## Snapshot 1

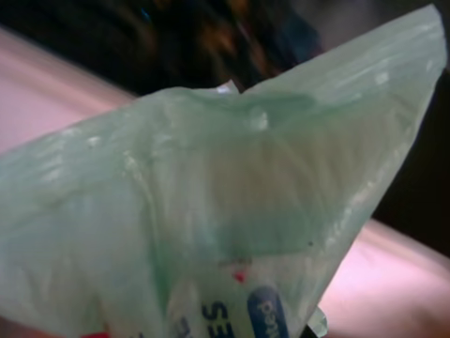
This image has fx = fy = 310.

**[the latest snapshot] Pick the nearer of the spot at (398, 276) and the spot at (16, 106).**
spot at (16, 106)

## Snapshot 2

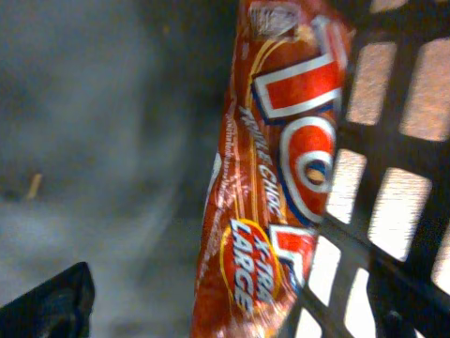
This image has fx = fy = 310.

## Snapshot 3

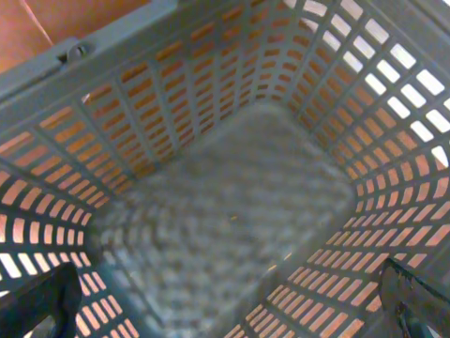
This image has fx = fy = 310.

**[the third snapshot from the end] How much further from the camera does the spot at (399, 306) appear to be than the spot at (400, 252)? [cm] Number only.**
14.3

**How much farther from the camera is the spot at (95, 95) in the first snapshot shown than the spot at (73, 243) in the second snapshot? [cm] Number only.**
27.7

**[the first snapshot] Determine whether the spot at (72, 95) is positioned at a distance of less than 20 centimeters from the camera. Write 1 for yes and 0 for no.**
0

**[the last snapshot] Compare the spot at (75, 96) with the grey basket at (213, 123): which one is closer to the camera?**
spot at (75, 96)

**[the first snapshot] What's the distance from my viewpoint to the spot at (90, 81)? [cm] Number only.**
39.4

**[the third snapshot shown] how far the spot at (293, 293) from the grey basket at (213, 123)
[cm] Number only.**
25.3

